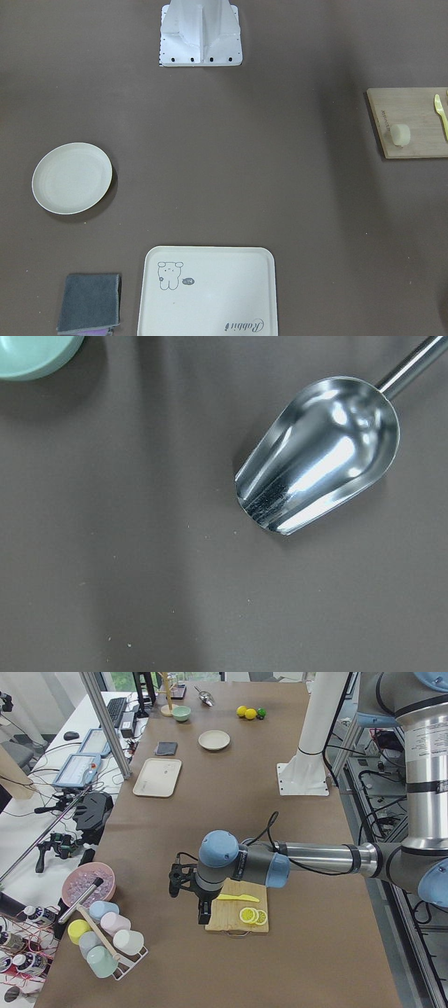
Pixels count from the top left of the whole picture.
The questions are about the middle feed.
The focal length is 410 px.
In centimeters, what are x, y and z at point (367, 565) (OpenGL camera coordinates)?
(13.2, -5.6, -38.1)

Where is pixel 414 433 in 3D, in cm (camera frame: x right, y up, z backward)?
(17.6, 6.5, -38.3)

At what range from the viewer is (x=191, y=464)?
1.265 feet

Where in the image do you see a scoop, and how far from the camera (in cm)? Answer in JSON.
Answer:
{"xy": [318, 452], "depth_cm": 36.4}

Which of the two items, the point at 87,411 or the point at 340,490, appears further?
the point at 87,411

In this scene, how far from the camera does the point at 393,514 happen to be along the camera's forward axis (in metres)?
0.382

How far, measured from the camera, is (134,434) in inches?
15.23

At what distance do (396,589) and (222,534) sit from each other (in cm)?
16.7

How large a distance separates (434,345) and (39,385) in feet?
1.168

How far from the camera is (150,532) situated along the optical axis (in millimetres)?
384

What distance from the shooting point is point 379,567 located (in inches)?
14.99

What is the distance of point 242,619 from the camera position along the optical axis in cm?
38.1

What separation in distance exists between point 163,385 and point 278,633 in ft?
0.839

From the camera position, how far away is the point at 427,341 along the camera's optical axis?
0.350 meters

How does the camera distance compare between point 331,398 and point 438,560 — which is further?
point 438,560

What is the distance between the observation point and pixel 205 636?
38.1 cm

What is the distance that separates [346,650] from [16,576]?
12.46 inches
